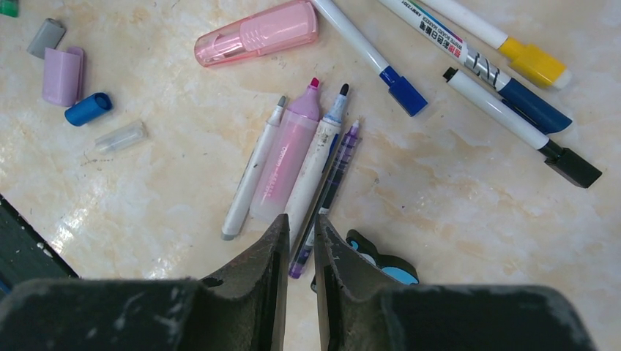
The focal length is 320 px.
- Looking at the image, is the short blue cap at (87,109) situated on the gripper's left or right?
- left
- Which way must you shift to be aligned with the capped pink highlighter at (256,33): left or right?
- left
- Which is closest to the gripper fingers — the royal-blue cap at (403,92) or the stubby grey cap at (46,37)?
- the royal-blue cap
- Looking at the image, how far left or right of the fingertips is the thin purple pen?
- right: 2.0 cm
- Does the TCP fall short of the lilac cap at (61,75) after 25 cm along its heading? Answer yes or no.
- no
- For the fingertips, which is closer: the uncapped pink highlighter at (282,164) or the black cap at (573,168)?
- the uncapped pink highlighter
- left or right for the yellow cap at (535,63)
- right
- How far past the fingertips, in the pointing direction, is the yellow cap at (535,63)?
- ~8.1 cm
